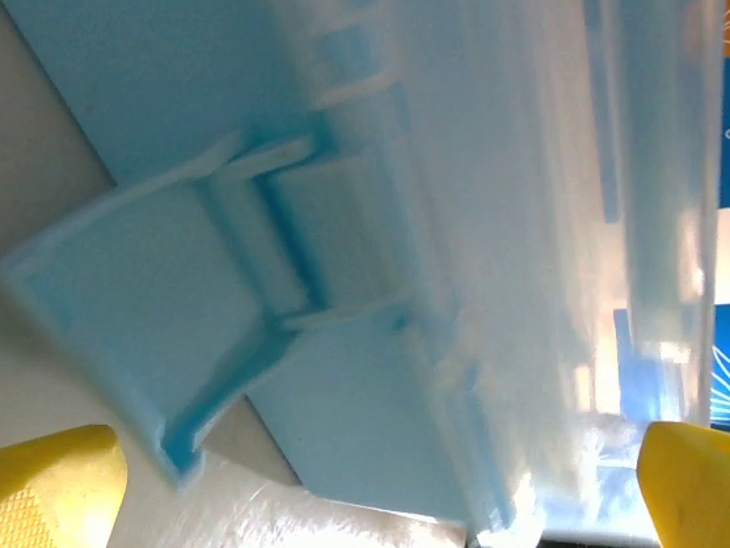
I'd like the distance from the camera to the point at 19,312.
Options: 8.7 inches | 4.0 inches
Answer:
4.0 inches
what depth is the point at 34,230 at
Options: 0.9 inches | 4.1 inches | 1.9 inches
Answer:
4.1 inches
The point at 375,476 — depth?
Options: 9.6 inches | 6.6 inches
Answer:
6.6 inches
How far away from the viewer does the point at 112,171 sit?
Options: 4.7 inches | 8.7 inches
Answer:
4.7 inches
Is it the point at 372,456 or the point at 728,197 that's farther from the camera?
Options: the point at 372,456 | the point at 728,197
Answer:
the point at 728,197
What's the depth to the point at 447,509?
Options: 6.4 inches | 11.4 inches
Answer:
6.4 inches
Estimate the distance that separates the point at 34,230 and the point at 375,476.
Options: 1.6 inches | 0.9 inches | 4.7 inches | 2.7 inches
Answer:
4.7 inches
